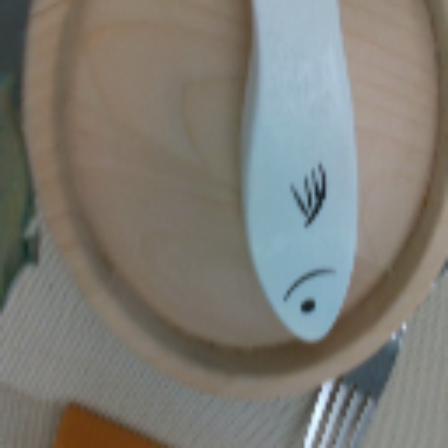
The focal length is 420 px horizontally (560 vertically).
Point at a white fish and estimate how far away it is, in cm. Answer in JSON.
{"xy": [302, 159], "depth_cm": 12.0}
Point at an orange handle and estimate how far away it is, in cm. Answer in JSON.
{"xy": [106, 432], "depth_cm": 17.9}
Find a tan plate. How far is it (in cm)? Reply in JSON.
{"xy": [124, 194], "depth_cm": 13.7}
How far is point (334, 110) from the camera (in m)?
0.116
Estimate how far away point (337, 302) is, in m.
0.137
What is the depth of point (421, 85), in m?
0.130
